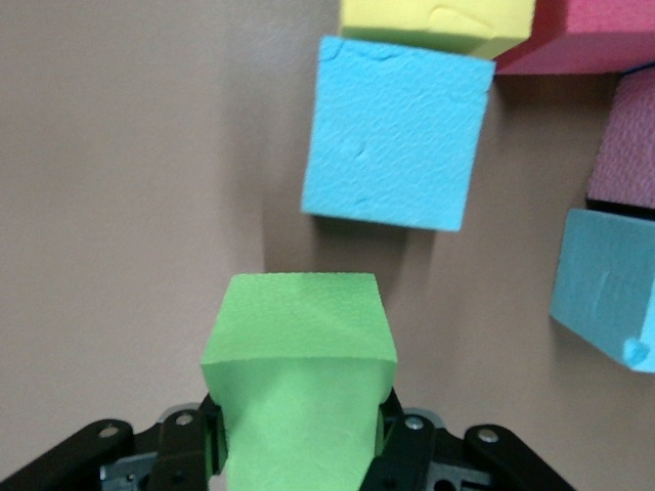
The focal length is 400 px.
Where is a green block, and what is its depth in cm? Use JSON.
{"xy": [299, 363], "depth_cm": 12.2}
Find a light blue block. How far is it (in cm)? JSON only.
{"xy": [399, 113], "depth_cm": 13.4}
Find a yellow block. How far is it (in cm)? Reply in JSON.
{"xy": [476, 28], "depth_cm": 13.1}
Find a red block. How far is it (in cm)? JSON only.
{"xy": [580, 36], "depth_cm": 13.4}
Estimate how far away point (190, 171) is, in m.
0.197
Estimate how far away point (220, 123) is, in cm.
19.2
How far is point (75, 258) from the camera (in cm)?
20.6
